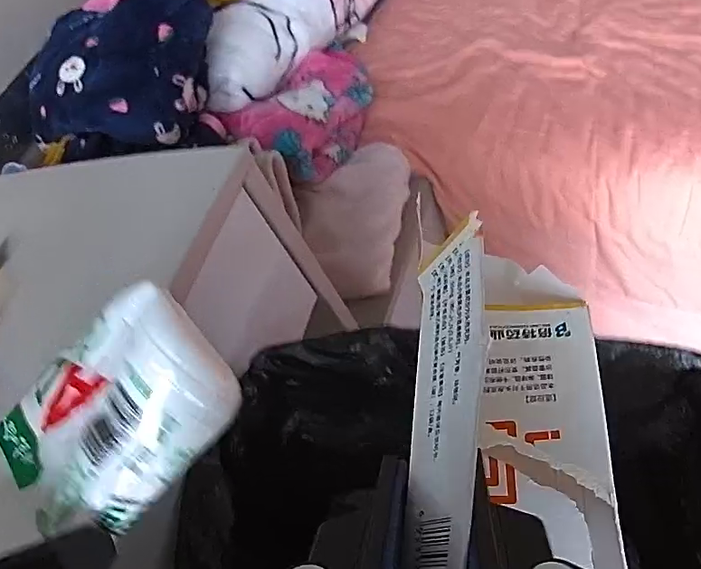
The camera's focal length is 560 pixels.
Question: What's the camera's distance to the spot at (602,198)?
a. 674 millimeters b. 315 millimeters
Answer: a. 674 millimeters

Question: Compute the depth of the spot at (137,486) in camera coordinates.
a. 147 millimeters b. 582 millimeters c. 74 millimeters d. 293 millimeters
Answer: a. 147 millimeters

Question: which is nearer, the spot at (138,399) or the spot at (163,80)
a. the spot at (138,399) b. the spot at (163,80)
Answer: a. the spot at (138,399)

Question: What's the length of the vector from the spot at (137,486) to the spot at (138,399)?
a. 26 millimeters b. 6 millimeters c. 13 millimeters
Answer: a. 26 millimeters

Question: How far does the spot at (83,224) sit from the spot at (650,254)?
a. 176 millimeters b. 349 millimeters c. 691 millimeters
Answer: c. 691 millimeters

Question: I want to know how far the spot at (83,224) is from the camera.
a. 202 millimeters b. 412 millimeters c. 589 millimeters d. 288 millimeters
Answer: b. 412 millimeters

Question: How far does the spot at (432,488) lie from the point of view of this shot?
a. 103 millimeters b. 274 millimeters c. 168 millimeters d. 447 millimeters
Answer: a. 103 millimeters

